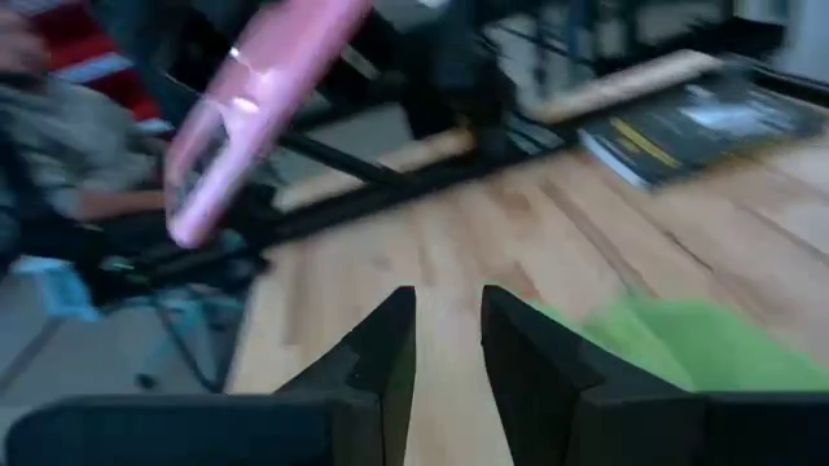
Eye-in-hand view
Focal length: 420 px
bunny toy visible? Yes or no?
No.

Any cloth in view? Yes or no?
Yes.

